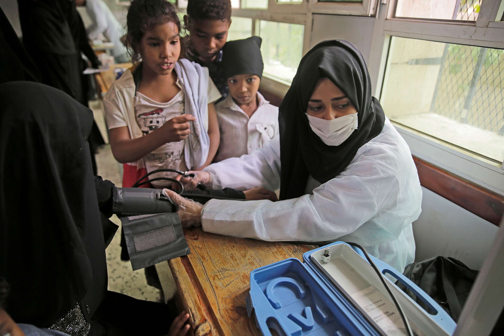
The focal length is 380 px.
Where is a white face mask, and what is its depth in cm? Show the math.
Position in the image: (333, 128)
Opposite edges: (311, 129), (356, 127)
Size in the image = sqrt((356 - 311)^2 + (129 - 127)^2) = 45 px
Real size: about 12.5 cm
Distance = focal length * real size / size in the image = 380 * 12.5 / 45 = 105.6 cm
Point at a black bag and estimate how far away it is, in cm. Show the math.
Position in the image: (441, 282)
Opposite edges: (404, 271), (470, 290)
Size in the image = sqrt((470 - 404)^2 + (290 - 271)^2) = 69 px
Real size: about 17.8 cm
Distance = focal length * real size / size in the image = 380 * 17.8 / 69 = 98.0 cm
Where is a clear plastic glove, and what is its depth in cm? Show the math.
Position in the image: (185, 208)
Opposite edges: (166, 189), (200, 224)
Size in the image = sqrt((200 - 166)^2 + (224 - 189)^2) = 49 px
Real size: about 15.1 cm
Distance = focal length * real size / size in the image = 380 * 15.1 / 49 = 117.1 cm
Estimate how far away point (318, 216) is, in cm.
101.2
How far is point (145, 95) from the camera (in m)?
1.32
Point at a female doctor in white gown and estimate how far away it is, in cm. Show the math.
Position in the image: (321, 167)
Opposite edges: (184, 223), (398, 133)
Size in the image = sqrt((398 - 184)^2 + (223 - 133)^2) = 232 px
Real size: about 64.9 cm
Distance = focal length * real size / size in the image = 380 * 64.9 / 232 = 106.3 cm
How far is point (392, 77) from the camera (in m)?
1.42
